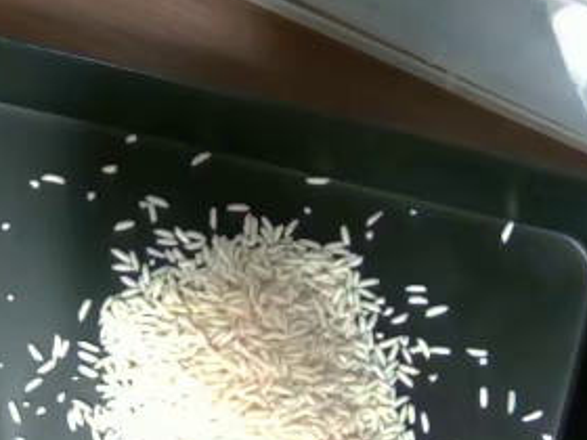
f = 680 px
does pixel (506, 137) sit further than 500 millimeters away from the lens No.
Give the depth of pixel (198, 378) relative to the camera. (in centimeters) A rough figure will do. I'd estimate 21 centimeters.
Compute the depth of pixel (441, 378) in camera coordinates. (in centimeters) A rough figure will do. It's about 22 centimeters away.
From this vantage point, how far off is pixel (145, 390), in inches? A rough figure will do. Pixel (145, 390) sits about 8 inches away.
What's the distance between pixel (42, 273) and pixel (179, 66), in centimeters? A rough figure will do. ~8 centimeters
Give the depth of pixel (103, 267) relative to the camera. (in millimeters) It's about 202 millimeters away.
